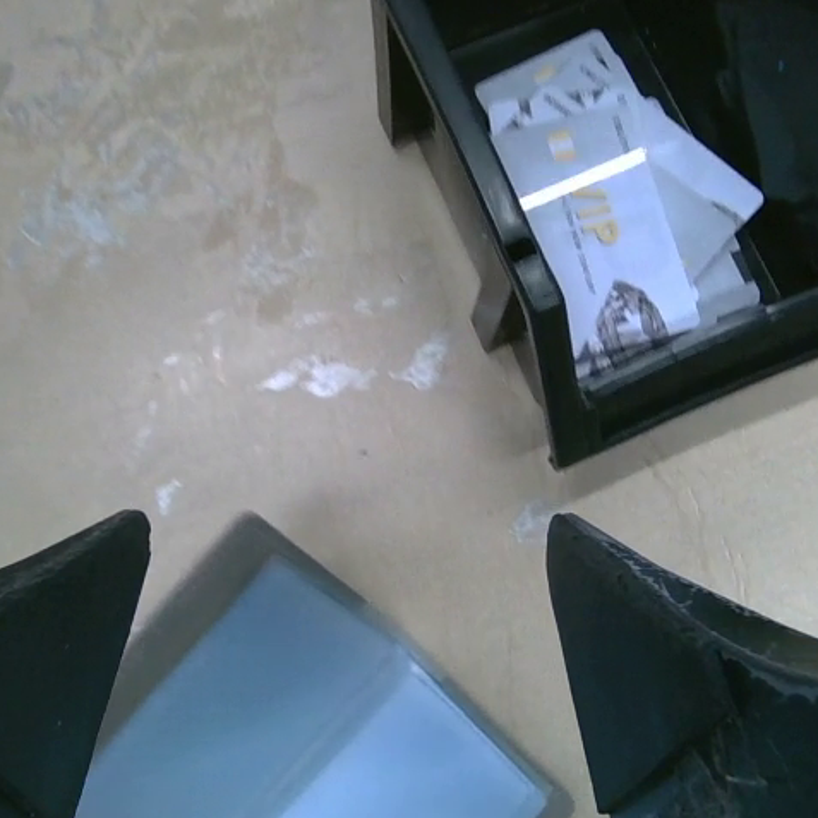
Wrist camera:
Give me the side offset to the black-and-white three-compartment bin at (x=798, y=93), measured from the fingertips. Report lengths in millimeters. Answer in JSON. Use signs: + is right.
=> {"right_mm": 137}
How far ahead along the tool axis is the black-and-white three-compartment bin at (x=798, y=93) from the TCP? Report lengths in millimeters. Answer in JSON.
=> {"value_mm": 130}
